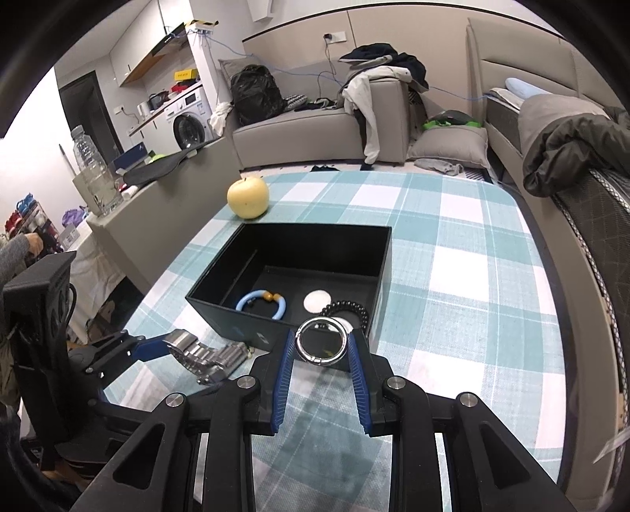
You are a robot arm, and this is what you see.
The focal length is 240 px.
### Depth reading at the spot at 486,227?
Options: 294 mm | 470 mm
294 mm

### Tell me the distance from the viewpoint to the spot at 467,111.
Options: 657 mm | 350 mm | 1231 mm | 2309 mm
1231 mm

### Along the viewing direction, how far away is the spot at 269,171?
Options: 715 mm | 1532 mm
1532 mm

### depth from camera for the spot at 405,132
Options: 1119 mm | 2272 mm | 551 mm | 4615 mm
1119 mm

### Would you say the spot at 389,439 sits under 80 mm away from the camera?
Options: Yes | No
No

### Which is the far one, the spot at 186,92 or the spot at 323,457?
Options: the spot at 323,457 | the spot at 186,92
the spot at 186,92

